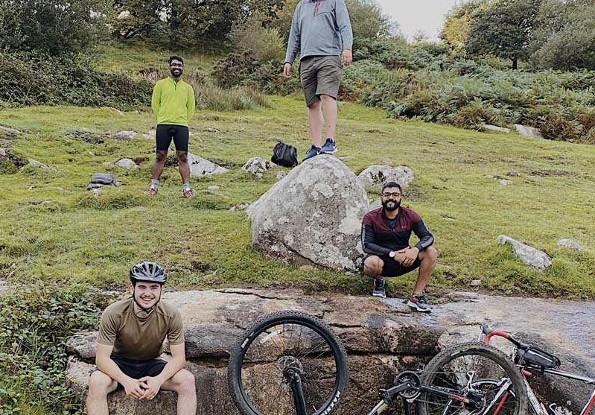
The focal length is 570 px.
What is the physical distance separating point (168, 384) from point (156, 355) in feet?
0.98

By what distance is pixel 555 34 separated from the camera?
33154 millimetres

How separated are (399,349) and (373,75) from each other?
22.0 m

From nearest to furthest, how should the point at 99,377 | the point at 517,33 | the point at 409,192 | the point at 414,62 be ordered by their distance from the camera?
the point at 99,377, the point at 409,192, the point at 414,62, the point at 517,33

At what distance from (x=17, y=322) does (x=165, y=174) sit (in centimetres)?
604

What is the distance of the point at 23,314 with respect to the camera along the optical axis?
543 cm

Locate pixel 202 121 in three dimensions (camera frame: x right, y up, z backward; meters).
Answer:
(-2.78, 2.49, -16.72)

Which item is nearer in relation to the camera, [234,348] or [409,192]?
[234,348]

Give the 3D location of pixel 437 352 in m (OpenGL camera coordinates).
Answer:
(1.37, -1.42, -5.63)

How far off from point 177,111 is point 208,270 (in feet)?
11.4

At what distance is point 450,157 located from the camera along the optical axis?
1449cm

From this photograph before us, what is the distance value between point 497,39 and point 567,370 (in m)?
35.3

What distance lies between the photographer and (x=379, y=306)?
6.14 metres

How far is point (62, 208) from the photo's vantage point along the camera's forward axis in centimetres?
901

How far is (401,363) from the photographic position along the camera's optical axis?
217 inches

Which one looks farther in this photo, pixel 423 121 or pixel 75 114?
pixel 423 121

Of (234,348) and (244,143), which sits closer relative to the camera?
(234,348)

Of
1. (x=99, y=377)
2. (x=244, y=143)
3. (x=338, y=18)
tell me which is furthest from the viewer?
(x=244, y=143)

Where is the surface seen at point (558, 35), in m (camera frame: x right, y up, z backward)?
(14.50, 9.57, -32.71)

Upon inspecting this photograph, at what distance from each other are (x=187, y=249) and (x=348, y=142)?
8388mm

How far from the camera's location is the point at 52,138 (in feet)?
42.7

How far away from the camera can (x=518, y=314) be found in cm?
624

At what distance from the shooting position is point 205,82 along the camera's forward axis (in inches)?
935
